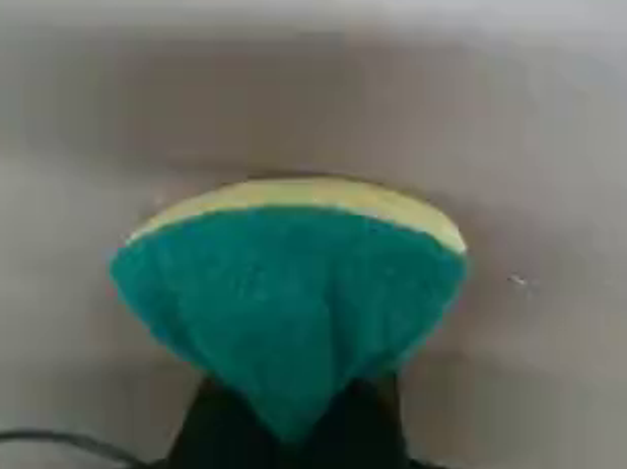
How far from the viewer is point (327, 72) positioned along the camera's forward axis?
6.42 inches

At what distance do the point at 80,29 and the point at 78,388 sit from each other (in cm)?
8.2

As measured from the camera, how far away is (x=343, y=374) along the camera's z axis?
0.135 metres

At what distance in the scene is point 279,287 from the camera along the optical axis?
5.30 inches

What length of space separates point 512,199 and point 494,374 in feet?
0.136

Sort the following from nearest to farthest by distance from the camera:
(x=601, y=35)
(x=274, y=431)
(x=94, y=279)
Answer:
1. (x=274, y=431)
2. (x=601, y=35)
3. (x=94, y=279)

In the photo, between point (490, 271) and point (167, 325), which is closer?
point (167, 325)

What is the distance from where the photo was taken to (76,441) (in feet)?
0.617

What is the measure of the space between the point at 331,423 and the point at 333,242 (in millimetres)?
29

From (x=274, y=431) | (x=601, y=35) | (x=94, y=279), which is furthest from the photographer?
(x=94, y=279)

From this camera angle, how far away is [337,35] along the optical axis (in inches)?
6.33

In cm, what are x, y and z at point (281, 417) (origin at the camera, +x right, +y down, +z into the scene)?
(-0.5, 3.0, 13.3)

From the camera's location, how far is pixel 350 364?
13.5 cm

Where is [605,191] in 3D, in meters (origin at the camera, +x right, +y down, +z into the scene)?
(0.064, -0.009, 0.168)

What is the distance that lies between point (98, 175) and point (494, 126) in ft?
0.282

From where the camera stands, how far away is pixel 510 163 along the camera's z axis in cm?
16.7

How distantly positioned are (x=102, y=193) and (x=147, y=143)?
0.015m

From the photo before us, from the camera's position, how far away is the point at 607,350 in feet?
0.587

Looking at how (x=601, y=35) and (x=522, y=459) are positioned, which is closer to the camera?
(x=601, y=35)

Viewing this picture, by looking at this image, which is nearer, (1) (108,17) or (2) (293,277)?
(2) (293,277)

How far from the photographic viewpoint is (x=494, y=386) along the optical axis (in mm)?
183

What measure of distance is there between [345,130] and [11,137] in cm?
7.2

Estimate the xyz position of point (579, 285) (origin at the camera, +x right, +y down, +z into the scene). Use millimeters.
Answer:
(60, 11, 175)
